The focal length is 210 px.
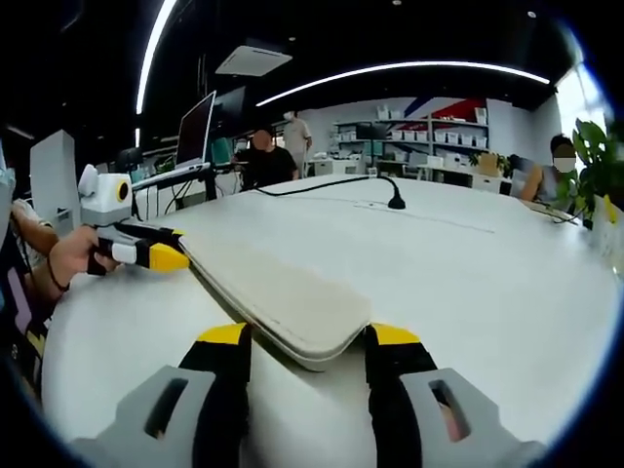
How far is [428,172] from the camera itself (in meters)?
2.68

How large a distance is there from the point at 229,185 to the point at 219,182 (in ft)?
0.44

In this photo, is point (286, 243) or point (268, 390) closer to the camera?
point (268, 390)

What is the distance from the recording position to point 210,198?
741 mm

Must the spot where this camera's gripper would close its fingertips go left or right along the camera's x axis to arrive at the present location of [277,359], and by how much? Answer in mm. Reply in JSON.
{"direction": "left", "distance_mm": 30}

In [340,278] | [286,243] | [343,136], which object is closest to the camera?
[340,278]

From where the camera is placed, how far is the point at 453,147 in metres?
3.43

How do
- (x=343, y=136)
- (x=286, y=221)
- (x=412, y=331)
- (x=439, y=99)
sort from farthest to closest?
(x=343, y=136) > (x=439, y=99) > (x=286, y=221) > (x=412, y=331)

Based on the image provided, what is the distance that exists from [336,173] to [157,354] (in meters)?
3.50

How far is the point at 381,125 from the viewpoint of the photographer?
133.02 inches

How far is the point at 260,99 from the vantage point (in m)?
4.22

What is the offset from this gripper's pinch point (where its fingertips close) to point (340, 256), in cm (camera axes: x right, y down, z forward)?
(2.3, -3.0, 9.3)

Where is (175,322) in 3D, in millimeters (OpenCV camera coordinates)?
(-108, 71, 129)

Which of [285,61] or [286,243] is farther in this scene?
[285,61]

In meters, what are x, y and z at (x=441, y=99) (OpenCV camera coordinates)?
(3.113, -3.165, 3.328)

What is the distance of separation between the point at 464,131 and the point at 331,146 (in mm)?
3534

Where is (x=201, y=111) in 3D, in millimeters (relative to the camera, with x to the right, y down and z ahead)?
(-370, -419, 542)

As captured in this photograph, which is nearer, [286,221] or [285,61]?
[286,221]

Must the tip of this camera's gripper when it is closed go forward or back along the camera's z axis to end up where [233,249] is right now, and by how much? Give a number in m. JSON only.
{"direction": "forward", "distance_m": 0.064}

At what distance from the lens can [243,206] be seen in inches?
19.40

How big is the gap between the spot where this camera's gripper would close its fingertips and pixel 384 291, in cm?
6.1

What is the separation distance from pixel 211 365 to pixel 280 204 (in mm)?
432

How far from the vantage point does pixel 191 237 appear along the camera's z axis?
0.23 m

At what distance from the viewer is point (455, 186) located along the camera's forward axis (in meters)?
0.67

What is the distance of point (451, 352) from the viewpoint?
89mm

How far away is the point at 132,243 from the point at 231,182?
1.94 metres

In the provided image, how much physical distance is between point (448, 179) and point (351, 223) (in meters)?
2.92
